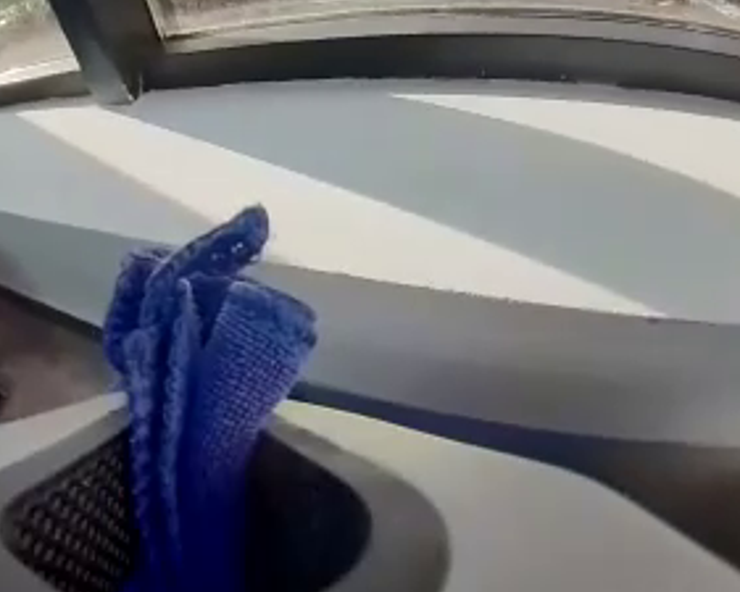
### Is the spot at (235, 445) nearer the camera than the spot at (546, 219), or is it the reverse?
The spot at (235, 445).

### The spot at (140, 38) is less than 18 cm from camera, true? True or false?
False.

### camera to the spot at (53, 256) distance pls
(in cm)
37.8 cm.

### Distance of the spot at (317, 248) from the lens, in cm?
29.4 cm.

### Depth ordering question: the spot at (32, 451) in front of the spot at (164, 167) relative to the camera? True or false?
True.

